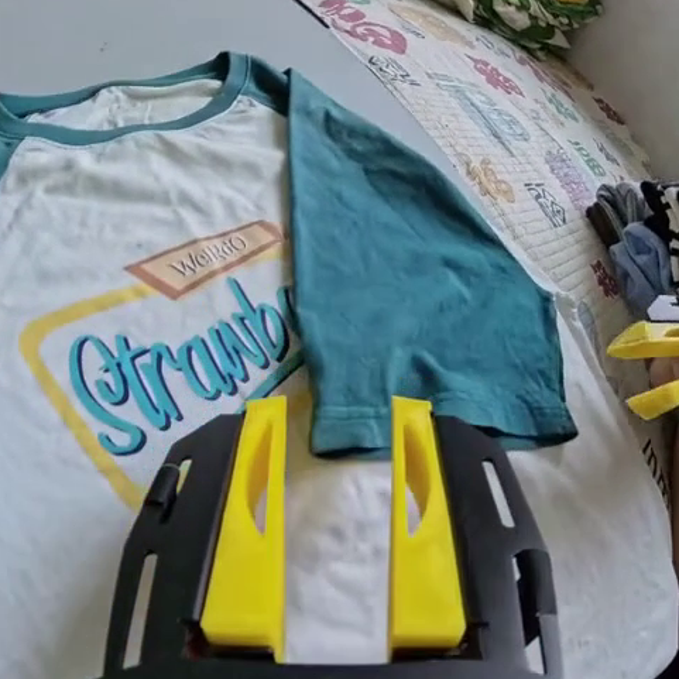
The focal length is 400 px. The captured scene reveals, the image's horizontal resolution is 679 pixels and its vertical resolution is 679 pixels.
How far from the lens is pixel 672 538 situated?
42.0cm

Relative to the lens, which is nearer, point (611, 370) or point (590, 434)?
point (590, 434)

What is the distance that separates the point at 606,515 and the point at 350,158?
47.3cm

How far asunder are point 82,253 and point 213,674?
1.039ft

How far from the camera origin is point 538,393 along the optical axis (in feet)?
1.18

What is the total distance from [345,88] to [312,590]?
0.58 meters

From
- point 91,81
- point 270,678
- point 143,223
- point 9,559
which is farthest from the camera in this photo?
point 91,81

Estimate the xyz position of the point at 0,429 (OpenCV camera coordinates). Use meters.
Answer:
(-0.224, 0.051, 0.200)

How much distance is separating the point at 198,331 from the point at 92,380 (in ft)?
0.27

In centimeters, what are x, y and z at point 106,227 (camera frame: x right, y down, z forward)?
(-18.9, -9.6, 28.9)

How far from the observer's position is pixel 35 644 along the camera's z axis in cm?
14.9

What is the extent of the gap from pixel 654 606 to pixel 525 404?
0.33 m

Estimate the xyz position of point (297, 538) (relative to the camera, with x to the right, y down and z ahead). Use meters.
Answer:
(-0.028, 0.128, 0.236)

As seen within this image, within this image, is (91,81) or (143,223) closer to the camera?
(143,223)

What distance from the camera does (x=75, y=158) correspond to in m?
0.30

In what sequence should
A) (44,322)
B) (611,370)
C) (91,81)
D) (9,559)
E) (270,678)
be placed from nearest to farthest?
(270,678) < (9,559) < (44,322) < (91,81) < (611,370)

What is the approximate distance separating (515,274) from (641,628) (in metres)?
0.45

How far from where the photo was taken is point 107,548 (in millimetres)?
195

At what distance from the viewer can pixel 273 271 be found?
322 mm

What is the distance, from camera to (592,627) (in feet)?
0.91

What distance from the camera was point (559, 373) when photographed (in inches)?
15.07

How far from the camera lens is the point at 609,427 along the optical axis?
399 millimetres
